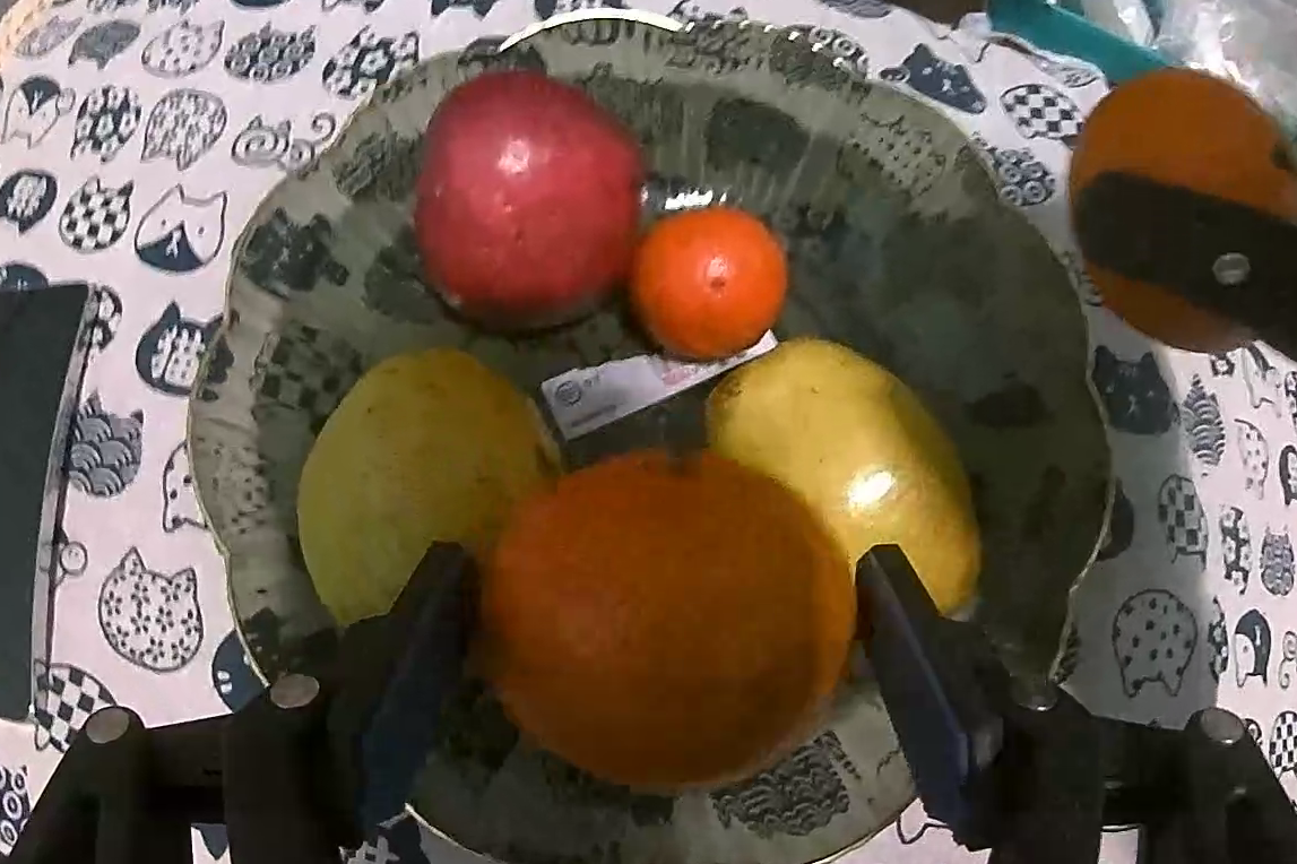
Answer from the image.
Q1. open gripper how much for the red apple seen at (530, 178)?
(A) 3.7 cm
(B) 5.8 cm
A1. (B) 5.8 cm

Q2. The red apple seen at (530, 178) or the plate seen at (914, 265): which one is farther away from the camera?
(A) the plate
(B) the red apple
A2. (A) the plate

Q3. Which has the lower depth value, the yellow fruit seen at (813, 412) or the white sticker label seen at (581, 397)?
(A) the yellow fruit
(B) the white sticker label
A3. (A) the yellow fruit

